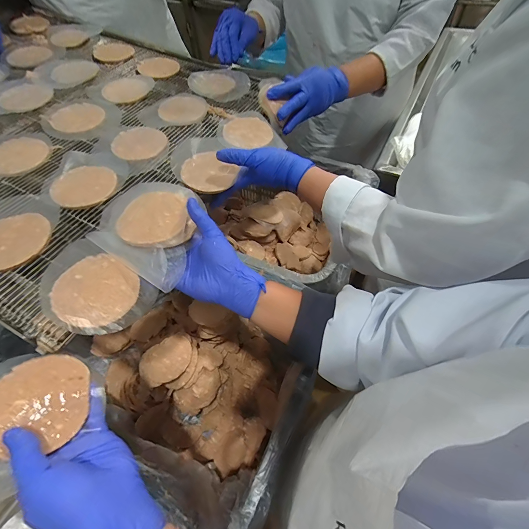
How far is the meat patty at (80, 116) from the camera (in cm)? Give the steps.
Endpoints: (47, 119), (105, 116)
Real size ≈ 10.2 cm
Apparent size = √((105 - 47)² + (119 - 116)²) = 58 px
Focal length ≈ 280 px
Distance = focal length · real size / apparent size = 280 · 10.2 / 58 = 49.2 cm
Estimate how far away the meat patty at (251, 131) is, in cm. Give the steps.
Endpoints: (221, 132), (274, 132)
Real size ≈ 9.1 cm
Apparent size = 274 - 221 = 53 px
Distance = focal length · real size / apparent size = 280 · 9.1 / 53 = 48.1 cm
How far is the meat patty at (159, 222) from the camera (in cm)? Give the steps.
Endpoints: (115, 226), (195, 226)
Real size ≈ 10.2 cm
Apparent size = 195 - 115 = 80 px
Distance = focal length · real size / apparent size = 280 · 10.2 / 80 = 35.7 cm
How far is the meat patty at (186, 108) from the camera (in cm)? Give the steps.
Endpoints: (157, 109), (208, 109)
Real size ≈ 9.2 cm
Apparent size = 208 - 157 = 51 px
Distance = focal length · real size / apparent size = 280 · 9.2 / 51 = 50.5 cm
